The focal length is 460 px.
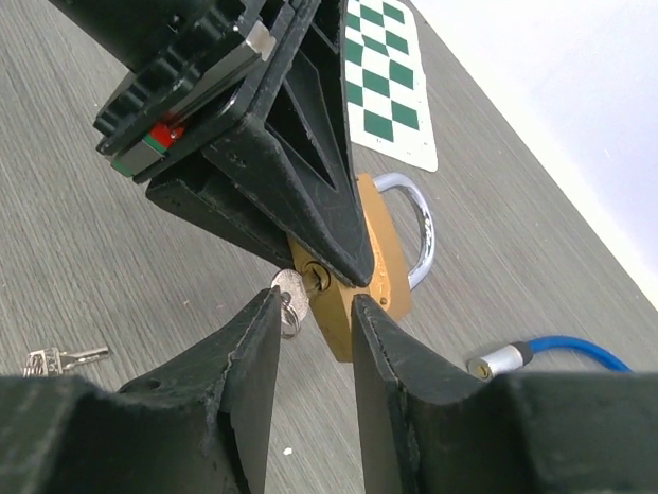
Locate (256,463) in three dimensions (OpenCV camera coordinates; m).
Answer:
(-0.016, 0.049, 0.103)

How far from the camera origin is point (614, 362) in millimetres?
463

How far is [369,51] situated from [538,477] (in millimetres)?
599

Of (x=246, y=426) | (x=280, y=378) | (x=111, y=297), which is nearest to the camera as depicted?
(x=246, y=426)

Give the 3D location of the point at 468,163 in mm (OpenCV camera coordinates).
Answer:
(166, -99, 547)

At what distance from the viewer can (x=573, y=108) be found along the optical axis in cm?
60.2

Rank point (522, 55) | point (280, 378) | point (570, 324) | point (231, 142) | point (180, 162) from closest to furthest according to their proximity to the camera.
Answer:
point (231, 142)
point (180, 162)
point (280, 378)
point (570, 324)
point (522, 55)

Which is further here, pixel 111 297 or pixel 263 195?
pixel 111 297

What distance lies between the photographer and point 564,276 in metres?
0.517

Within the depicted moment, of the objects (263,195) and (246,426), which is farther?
(263,195)

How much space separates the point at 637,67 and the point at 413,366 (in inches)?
24.40

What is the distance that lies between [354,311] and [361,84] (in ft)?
1.477

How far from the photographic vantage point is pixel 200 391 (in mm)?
68

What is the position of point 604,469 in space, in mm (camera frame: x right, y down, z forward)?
(18, 15, 31)

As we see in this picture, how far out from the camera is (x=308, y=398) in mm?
307

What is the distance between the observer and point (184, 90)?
0.371 ft

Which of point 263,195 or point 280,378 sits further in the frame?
point 280,378

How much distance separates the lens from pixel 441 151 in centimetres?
53.2

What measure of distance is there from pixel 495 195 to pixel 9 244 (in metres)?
0.473

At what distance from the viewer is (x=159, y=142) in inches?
5.25

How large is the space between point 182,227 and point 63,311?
0.097 m

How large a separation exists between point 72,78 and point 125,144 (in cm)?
27.2

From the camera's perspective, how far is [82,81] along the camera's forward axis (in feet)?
1.157
